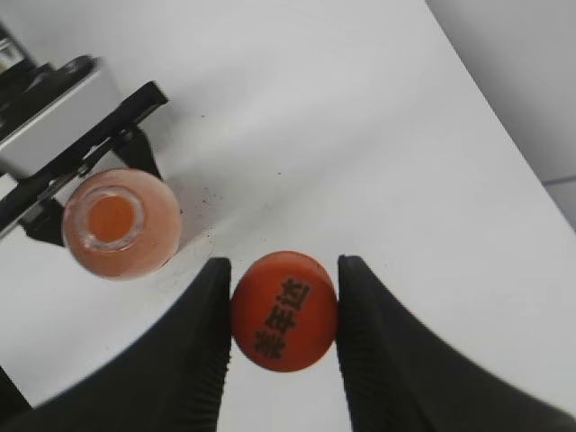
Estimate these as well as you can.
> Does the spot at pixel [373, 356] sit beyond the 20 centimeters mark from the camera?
No.
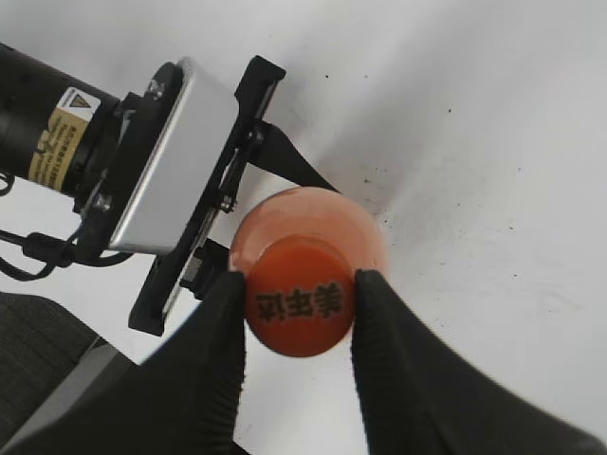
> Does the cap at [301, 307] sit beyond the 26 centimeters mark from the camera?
No.
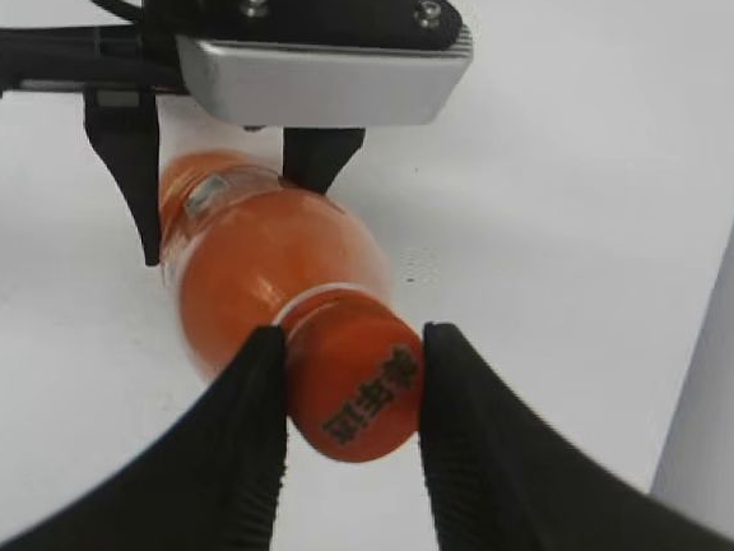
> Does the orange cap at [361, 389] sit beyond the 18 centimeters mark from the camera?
No.
